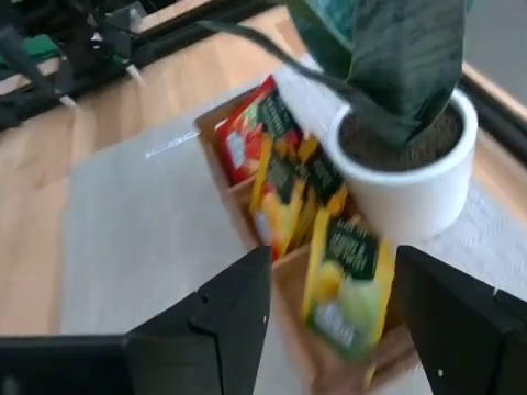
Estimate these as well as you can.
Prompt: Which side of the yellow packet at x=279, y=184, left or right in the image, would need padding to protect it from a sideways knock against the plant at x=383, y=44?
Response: right

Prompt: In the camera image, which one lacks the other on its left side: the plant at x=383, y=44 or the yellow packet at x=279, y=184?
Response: the yellow packet

